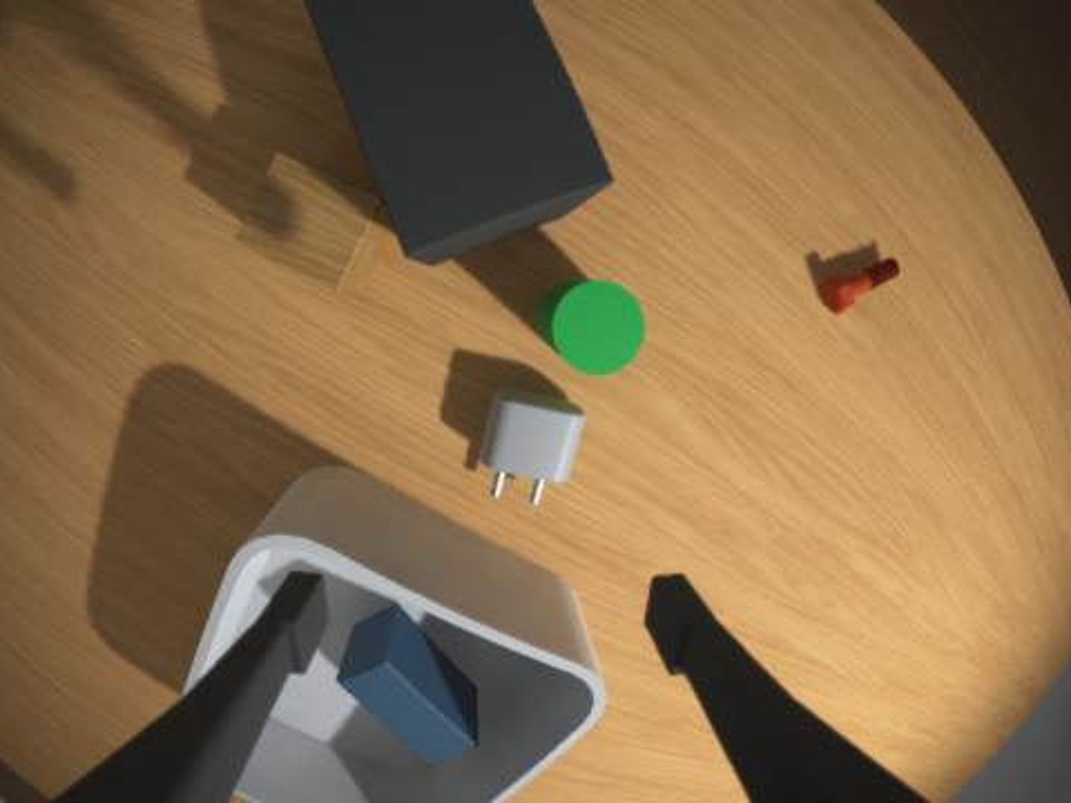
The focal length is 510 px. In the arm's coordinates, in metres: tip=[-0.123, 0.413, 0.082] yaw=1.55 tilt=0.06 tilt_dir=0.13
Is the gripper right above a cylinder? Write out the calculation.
Cylinder: at (592, 324)
Spot straight below the gripper: (480, 422)
Error right in the image ≈ 0.040 m
Error up in the image ≈ 0.053 m
Image right, in the arm's axes = (cos(yaw), sin(yaw)) = (cos(1.55), sin(1.55)) = (0.021, 1.000)
Image up, in the arm's axes = (-sin(yaw), cos(yaw)) = (-1.000, 0.021)
Move = error right × image right + error up × image up = 0.040 × (0.021, 1.000) + 0.053 × (-1.000, 0.021) = (-0.052, 0.041) m
Target = tip + move = (-0.123, 0.413) + (-0.052, 0.041) = (-0.175, 0.454) m
Length of the move = √((-0.052)² + 0.041²) = 0.066 m
Lined up (within 0.02 m)? 0.066 ≥ 0.02, so no
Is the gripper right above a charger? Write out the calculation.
Charger: at (529, 438)
Spot straight below the gripper: (480, 422)
Error right in the image ≈ 0.021 m
Error up in the image ≈ 0.001 m
Image right, in the arm's axes = (cos(yaw), sin(yaw)) = (cos(1.55), sin(1.55)) = (0.021, 1.000)
Image up, in the arm's axes = (-sin(yaw), cos(yaw)) = (-1.000, 0.021)
Move = error right × image right + error up × image up = 0.021 × (0.021, 1.000) + 0.001 × (-1.000, 0.021) = (-0.001, 0.021) m
Target = tip + move = (-0.123, 0.413) + (-0.001, 0.021) = (-0.124, 0.434) m
Length of the move = √((-0.001)² + 0.021²) = 0.021 m
Lined up (within 0.02 m)? 0.021 ≥ 0.02, so no
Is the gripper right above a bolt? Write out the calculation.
Bolt: at (844, 291)
Spot straight below the gripper: (480, 422)
Error right in the image ≈ 0.184 m
Error up in the image ≈ 0.076 m
Image right, in the arm's axes = (cos(yaw), sin(yaw)) = (cos(1.55), sin(1.55)) = (0.021, 1.000)
Image up, in the arm's axes = (-sin(yaw), cos(yaw)) = (-1.000, 0.021)
Move = error right × image right + error up × image up = 0.184 × (0.021, 1.000) + 0.076 × (-1.000, 0.021) = (-0.072, 0.186) m
Target = tip + move = (-0.123, 0.413) + (-0.072, 0.186) = (-0.195, 0.599) m
Length of the move = √((-0.072)² + 0.186²) = 0.199 m
Lined up (within 0.02 m)? 0.199 ≥ 0.02, so no
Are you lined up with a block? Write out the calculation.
Block: at (315, 224)
Spot straight below the gripper: (480, 422)
Error right in the image ≈ -0.064 m
Error up in the image ≈ 0.090 m
Image right, in the arm's axes = (cos(yaw), sin(yaw)) = (cos(1.55), sin(1.55)) = (0.021, 1.000)
Image up, in the arm's axes = (-sin(yaw), cos(yaw)) = (-1.000, 0.021)
Move = error right × image right + error up × image up = -0.064 × (0.021, 1.000) + 0.090 × (-1.000, 0.021) = (-0.091, -0.062) m
Target = tip + move = (-0.123, 0.413) + (-0.091, -0.062) = (-0.214, 0.351) m
Length of the move = √((-0.091)² + (-0.062)²) = 0.110 m
Lined up (within 0.02 m)? 0.110 ≥ 0.02, so no
